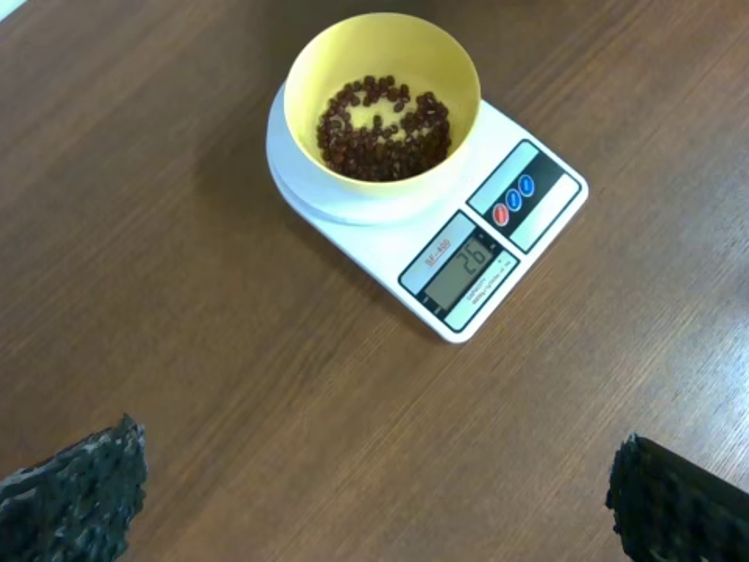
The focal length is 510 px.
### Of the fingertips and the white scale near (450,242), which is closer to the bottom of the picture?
the fingertips

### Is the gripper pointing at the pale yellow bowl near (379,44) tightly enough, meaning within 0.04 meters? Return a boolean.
false

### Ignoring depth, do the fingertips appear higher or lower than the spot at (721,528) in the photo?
higher

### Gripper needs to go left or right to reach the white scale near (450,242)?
right

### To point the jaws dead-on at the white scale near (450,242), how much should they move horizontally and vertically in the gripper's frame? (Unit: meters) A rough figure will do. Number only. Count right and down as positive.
(0.04, 0.06)

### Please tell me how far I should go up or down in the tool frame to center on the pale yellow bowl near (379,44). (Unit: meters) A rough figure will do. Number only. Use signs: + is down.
-0.07

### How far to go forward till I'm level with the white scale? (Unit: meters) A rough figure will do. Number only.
0.25

